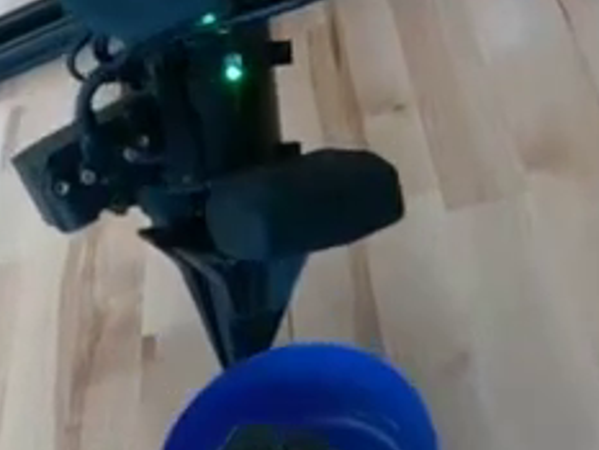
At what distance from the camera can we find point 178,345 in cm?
44.2

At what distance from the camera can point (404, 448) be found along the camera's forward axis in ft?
1.100

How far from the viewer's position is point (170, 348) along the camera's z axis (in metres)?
0.443

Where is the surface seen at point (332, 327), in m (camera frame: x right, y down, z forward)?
(0.016, 0.052, 0.416)

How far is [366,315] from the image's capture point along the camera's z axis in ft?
1.362

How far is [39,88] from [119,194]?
0.390 metres

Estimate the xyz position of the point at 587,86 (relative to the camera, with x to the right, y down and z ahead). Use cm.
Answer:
(15.1, -7.2, 47.0)

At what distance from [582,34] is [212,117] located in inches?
10.28

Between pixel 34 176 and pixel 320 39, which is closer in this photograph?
pixel 34 176

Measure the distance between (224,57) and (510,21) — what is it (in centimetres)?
25.8

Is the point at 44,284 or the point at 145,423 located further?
the point at 44,284

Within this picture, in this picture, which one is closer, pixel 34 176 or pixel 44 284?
pixel 34 176

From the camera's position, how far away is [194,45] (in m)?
0.310

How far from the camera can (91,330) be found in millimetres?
471

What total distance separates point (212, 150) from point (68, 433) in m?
0.190

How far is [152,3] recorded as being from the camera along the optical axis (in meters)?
0.265

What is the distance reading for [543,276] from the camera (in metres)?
0.397

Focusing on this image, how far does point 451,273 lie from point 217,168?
143mm

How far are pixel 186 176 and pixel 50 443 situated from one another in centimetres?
18.7

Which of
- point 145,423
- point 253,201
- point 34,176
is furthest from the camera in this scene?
point 145,423

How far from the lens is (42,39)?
69.7cm

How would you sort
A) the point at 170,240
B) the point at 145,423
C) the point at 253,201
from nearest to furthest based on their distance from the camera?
the point at 253,201 < the point at 170,240 < the point at 145,423

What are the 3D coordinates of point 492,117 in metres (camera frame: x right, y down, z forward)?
(0.103, -0.058, 0.477)
